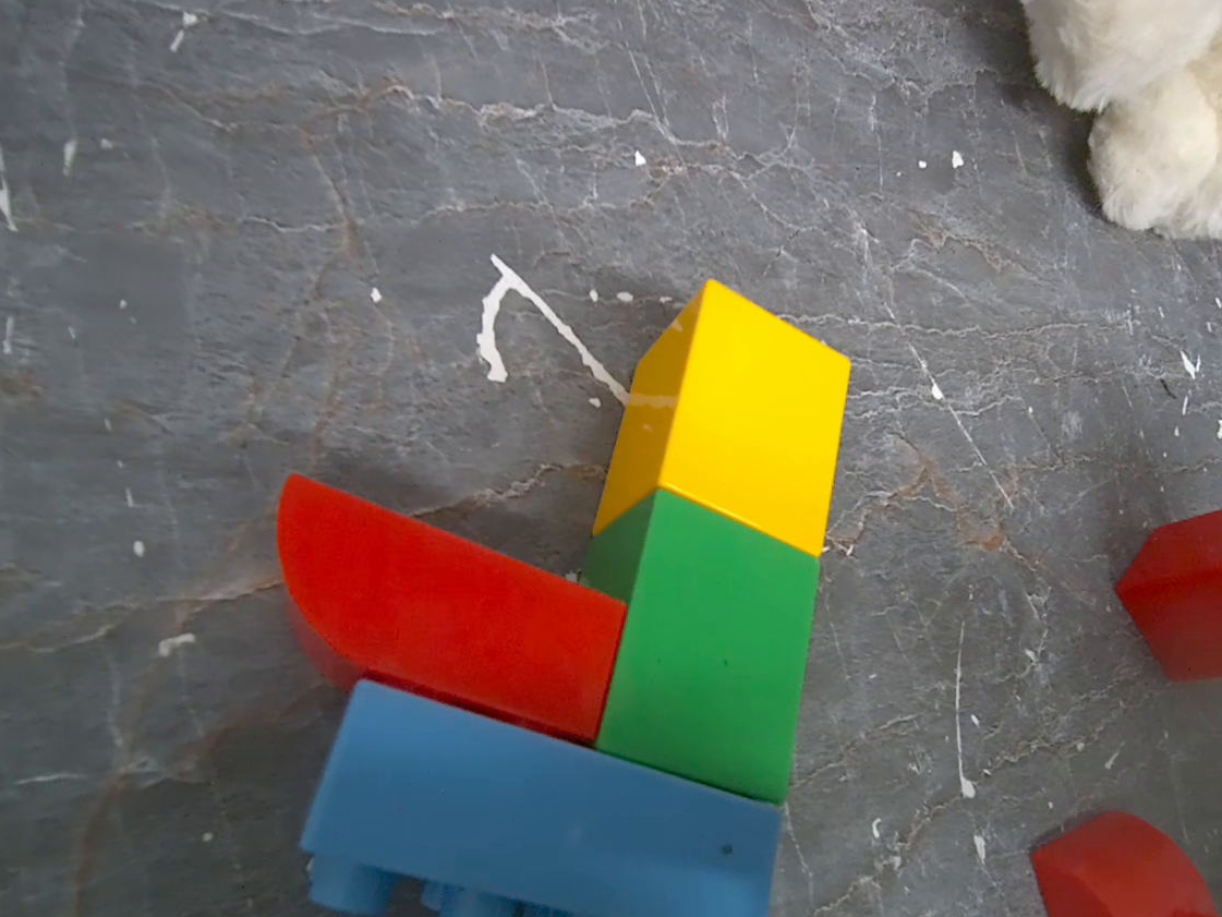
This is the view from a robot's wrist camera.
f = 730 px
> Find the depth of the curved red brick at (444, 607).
10 centimeters
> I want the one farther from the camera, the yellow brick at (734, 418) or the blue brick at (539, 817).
The yellow brick
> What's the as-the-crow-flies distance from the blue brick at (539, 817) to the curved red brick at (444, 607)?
3 centimeters
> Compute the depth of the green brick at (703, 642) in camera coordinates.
11 centimeters
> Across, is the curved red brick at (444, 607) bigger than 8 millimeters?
Yes
